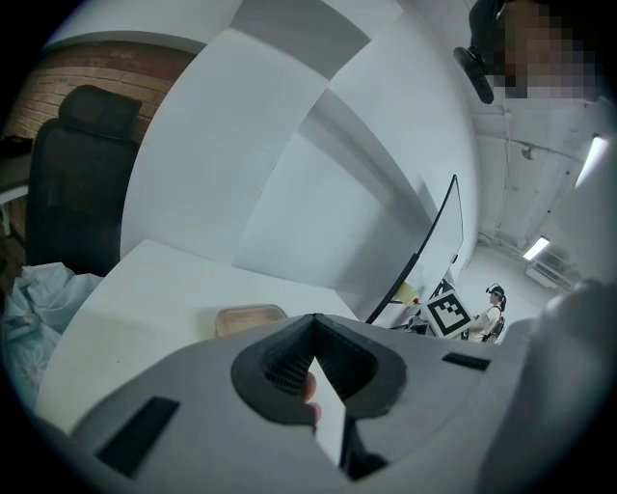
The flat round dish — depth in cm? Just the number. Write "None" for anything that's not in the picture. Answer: None
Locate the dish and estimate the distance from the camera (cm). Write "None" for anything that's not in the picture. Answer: (249,316), 25.9 cm
